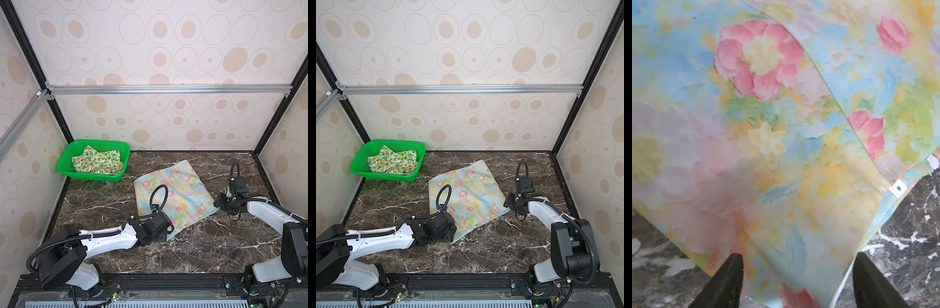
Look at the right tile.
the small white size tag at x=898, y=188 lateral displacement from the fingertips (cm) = right 7.6
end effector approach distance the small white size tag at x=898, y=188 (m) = 0.050
